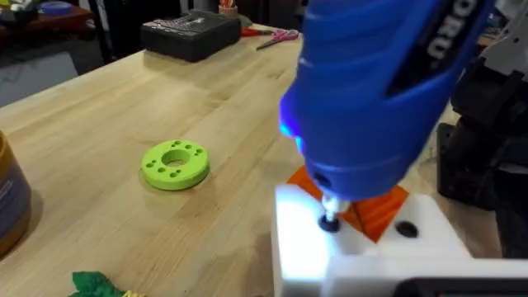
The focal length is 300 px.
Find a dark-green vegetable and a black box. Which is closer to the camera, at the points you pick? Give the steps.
Dark-green vegetable: at (91, 284), depth: about 25.9 cm
Black box: at (190, 35), depth: about 70.1 cm
Comparison: 25.9 < 70.1
Closer to the camera: dark-green vegetable
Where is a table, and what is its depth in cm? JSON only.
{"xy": [124, 98], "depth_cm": 56.6}
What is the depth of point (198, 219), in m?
0.35
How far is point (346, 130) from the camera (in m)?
0.10
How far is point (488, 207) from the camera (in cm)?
38.7
